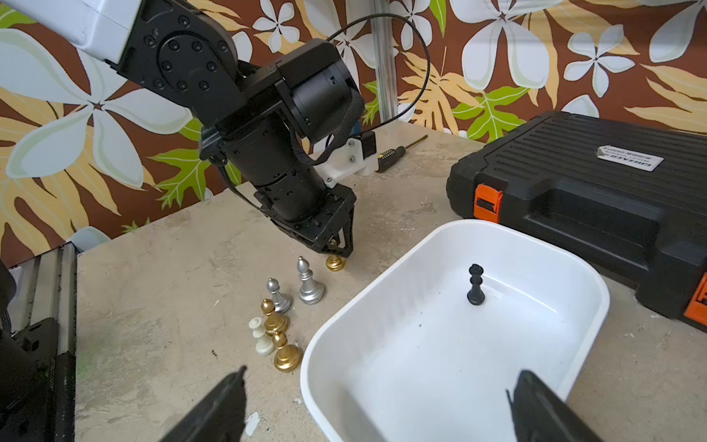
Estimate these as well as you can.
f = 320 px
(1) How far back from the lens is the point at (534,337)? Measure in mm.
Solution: 298mm
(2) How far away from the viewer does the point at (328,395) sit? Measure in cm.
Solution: 27.1cm
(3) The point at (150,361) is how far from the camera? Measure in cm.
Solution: 36.6cm
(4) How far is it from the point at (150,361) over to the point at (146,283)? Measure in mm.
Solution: 142mm
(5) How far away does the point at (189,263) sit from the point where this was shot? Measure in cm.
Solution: 49.2cm
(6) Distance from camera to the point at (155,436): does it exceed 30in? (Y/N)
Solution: N
